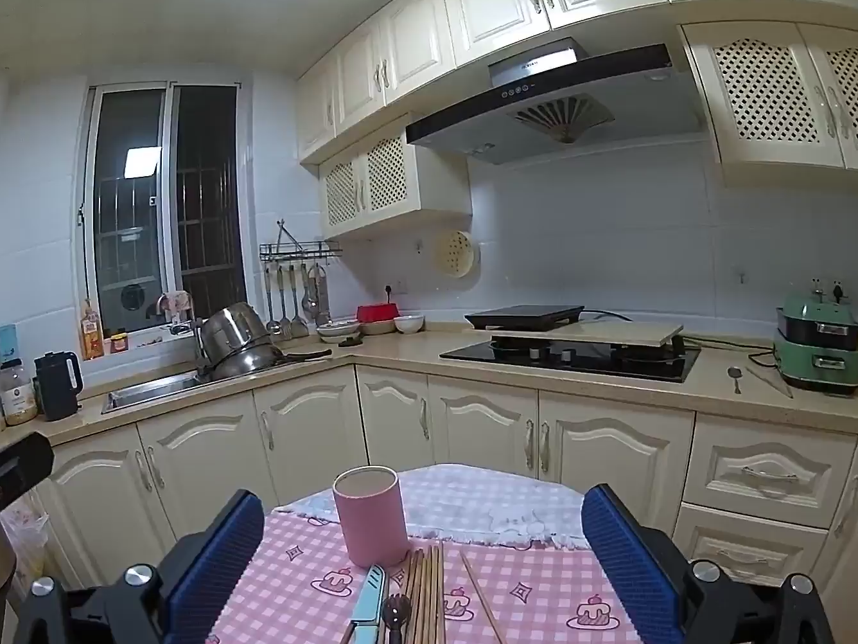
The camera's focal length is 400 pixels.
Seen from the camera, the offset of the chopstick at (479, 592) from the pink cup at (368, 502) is 12.7 cm right, 10.0 cm down and 4.0 cm back.
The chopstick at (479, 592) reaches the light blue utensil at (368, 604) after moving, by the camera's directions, 12.5 cm left, 1.0 cm down and 1.0 cm back.
